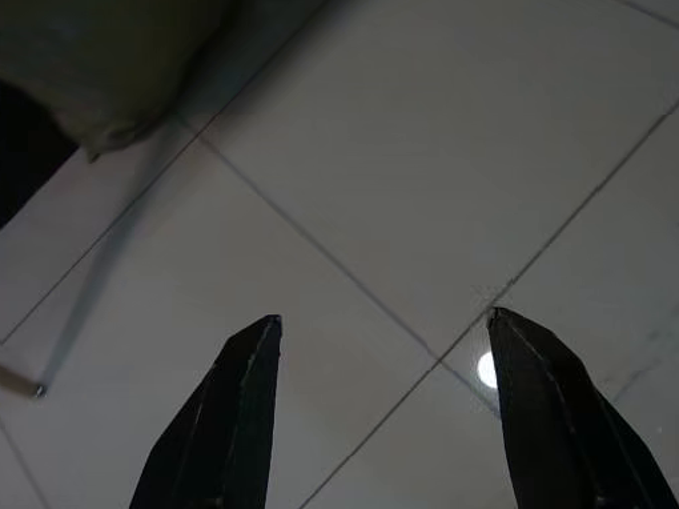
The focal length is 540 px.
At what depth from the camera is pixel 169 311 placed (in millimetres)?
820

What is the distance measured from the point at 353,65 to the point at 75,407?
0.680 meters

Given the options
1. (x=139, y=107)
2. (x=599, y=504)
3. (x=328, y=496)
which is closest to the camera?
(x=599, y=504)

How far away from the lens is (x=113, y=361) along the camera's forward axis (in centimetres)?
82.1

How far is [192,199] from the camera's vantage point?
873 millimetres

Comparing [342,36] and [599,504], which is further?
[342,36]

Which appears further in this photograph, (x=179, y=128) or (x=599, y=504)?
(x=179, y=128)

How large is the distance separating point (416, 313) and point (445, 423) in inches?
5.59

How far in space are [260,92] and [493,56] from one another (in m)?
0.375

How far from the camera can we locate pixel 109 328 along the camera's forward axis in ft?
2.756

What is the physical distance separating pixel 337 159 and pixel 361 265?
7.00 inches

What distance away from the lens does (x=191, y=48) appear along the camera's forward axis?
85.4 centimetres

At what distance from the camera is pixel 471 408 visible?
638mm

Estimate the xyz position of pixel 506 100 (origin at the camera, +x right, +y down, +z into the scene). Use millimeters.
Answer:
(247, -228, 801)

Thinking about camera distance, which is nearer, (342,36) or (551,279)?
(551,279)

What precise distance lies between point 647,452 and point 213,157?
2.861 ft

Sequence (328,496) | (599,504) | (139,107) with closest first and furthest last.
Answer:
(599,504), (328,496), (139,107)

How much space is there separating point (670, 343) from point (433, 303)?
0.273 meters

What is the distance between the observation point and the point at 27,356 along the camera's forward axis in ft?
2.857

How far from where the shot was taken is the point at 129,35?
79.4cm

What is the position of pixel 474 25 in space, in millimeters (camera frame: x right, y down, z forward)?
(210, -355, 840)

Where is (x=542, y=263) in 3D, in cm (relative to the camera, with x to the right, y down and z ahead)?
(25.6, 1.0, 68.2)

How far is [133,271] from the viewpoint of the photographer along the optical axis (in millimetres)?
861
